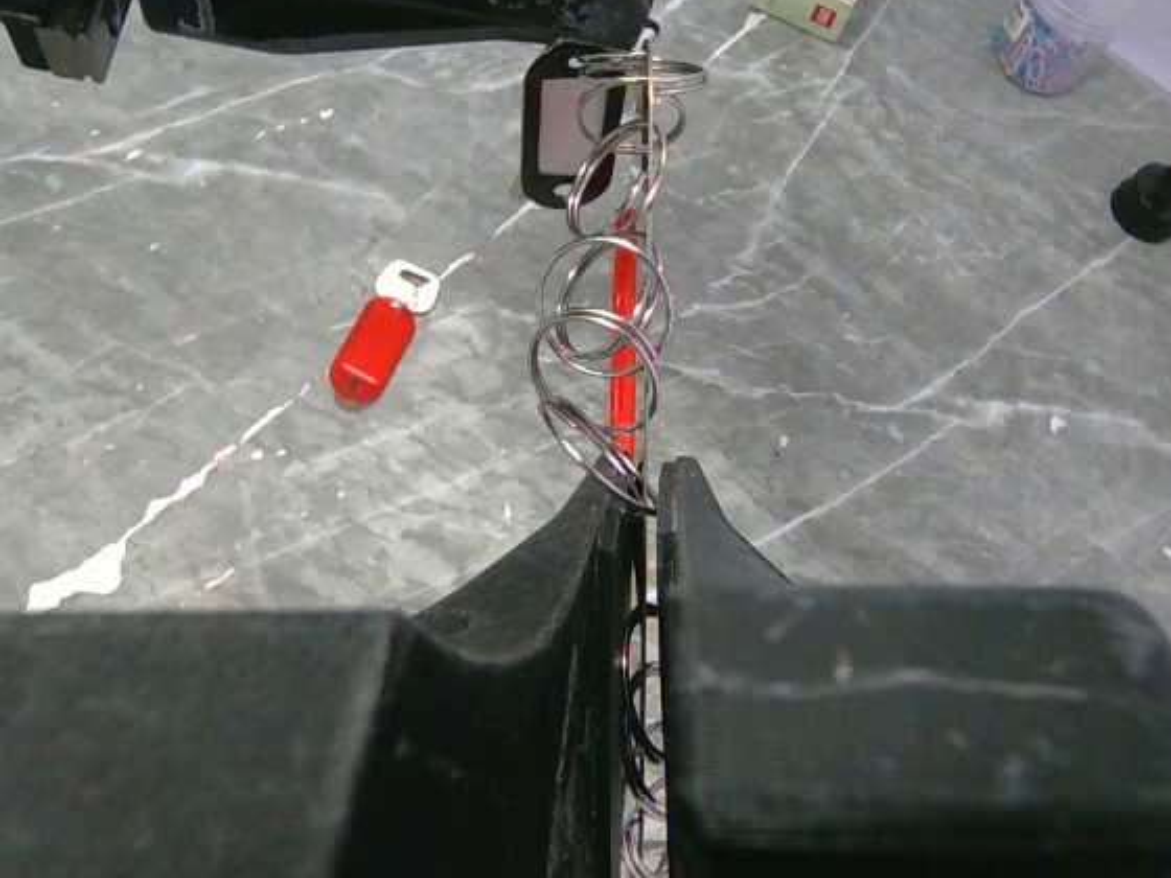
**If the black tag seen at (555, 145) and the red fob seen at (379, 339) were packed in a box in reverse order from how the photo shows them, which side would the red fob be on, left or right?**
right

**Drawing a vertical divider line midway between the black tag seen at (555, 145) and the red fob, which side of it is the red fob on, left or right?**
left

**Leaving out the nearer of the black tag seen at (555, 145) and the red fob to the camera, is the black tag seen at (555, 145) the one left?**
no

